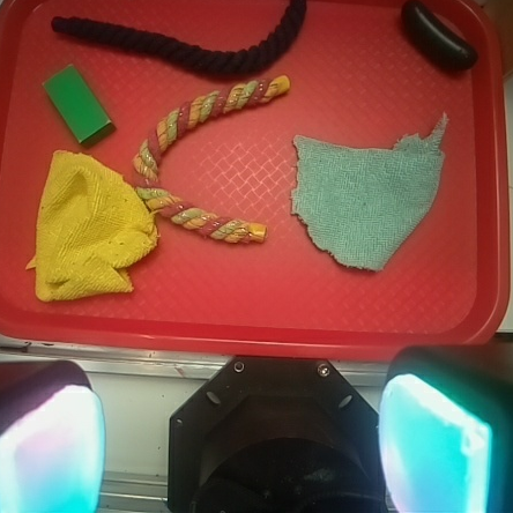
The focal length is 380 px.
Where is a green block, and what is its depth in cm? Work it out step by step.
Location: (77, 104)
Opposite edges: (61, 117), (93, 96)
Size in pixels = √((93 − 61)² + (117 − 96)²) = 38 px
Actual size ≈ 3.1 cm
Depth = focal length × actual size / size in pixels = 380 × 3.1 / 38 = 31.0 cm
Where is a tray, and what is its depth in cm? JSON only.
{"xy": [480, 190], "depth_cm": 28.4}
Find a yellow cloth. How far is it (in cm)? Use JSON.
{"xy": [93, 228], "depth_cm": 27.5}
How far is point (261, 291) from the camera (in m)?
0.284
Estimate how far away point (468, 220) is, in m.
0.284
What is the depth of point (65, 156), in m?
0.279
